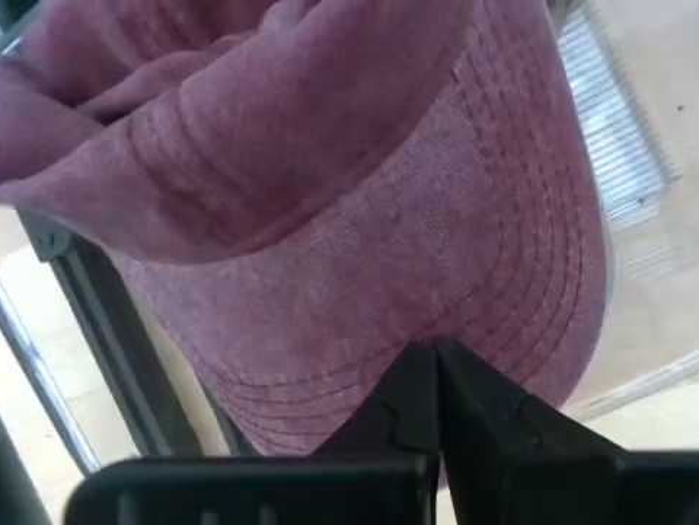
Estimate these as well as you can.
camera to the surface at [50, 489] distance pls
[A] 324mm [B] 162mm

A

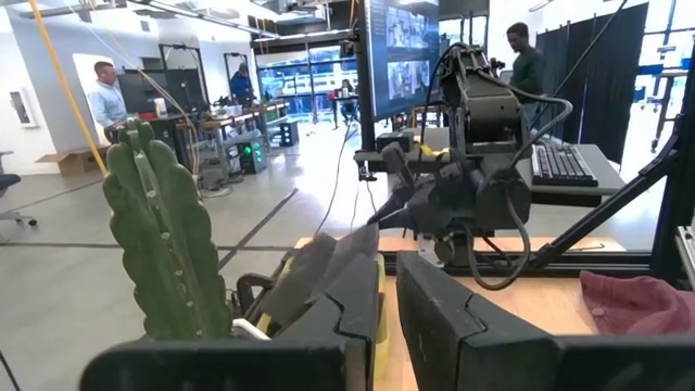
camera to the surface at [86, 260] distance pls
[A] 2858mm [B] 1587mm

A

